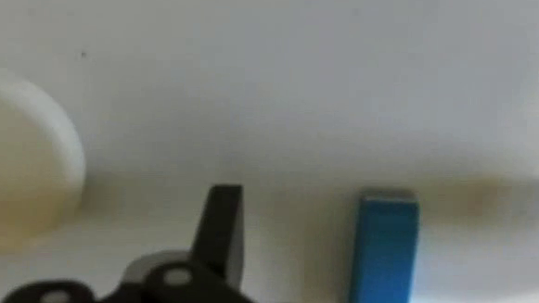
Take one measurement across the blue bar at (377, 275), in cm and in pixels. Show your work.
Physical span ~ 1.6 cm
Opposite edges: (349, 271), (413, 282)
Span in pixels = sqrt((413 - 349)**2 + (282 - 271)**2) = 65 px
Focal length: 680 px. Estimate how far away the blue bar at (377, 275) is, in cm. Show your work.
Depth = focal length * physical span / span in pixels = 680 * 1.6 / 65 = 16.7 cm
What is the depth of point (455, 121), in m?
0.159
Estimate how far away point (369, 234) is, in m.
0.163
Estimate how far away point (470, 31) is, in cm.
15.0
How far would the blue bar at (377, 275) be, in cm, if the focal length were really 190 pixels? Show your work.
Depth = focal length * physical span / span in pixels = 190 * 1.6 / 65 = 4.7 cm
